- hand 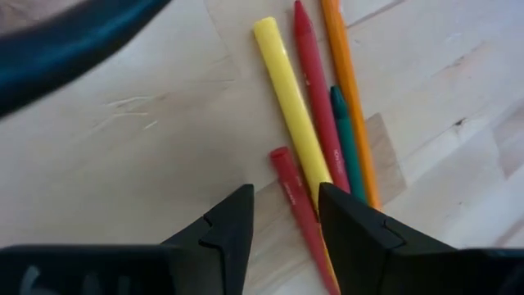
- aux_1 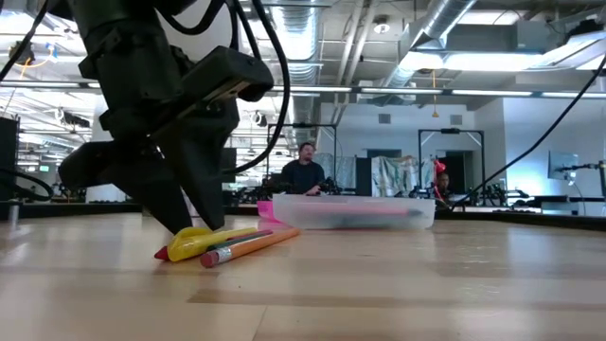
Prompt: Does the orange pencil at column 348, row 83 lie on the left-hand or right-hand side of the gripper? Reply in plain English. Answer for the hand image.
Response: Should be right.

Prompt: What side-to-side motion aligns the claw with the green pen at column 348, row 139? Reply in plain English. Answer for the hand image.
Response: Maybe 2.9 centimetres right.

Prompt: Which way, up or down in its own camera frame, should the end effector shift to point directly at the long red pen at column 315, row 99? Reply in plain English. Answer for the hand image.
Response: I'd say up.

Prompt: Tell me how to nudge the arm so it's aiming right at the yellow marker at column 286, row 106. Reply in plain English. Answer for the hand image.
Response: Just 0.1 centimetres left and 3.5 centimetres up.

